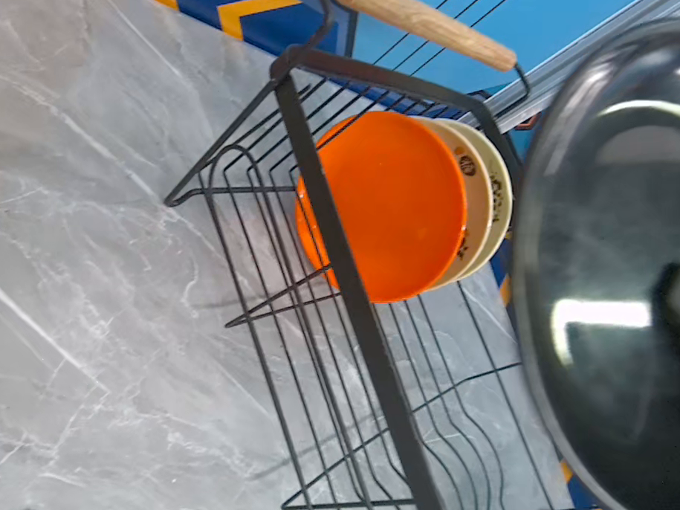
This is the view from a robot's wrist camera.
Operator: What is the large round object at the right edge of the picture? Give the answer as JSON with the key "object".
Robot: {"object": "glass pot lid"}
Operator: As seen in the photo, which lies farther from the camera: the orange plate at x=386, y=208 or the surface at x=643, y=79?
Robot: orange plate at x=386, y=208
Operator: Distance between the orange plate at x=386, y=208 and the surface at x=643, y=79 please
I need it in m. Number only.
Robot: 0.274
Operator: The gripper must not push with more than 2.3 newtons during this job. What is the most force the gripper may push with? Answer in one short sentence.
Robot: The gripper may push with at most 2.3 newtons.
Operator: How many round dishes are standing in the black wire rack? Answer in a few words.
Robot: Three dishes
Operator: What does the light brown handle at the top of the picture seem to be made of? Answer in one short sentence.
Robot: The handle seems to be made of wood.
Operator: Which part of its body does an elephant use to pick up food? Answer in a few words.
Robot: Its trunk
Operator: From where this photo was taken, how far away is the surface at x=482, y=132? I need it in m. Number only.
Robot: 0.514
